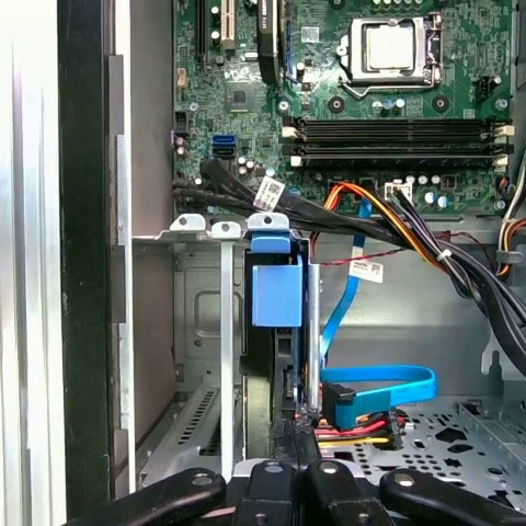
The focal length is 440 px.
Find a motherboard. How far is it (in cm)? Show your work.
Pixel: (384, 95)
Edges: (175, 108), (510, 108)
Span in pixels = 510 - 175 = 335 px
Physical span ≈ 24.2 cm
Depth = focal length * physical span / span in pixels = 440 * 24.2 / 335 = 31.8 cm
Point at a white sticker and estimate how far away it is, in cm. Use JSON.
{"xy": [270, 192], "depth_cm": 25.0}
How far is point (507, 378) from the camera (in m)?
0.28
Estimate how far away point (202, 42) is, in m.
0.31
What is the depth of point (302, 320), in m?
0.20
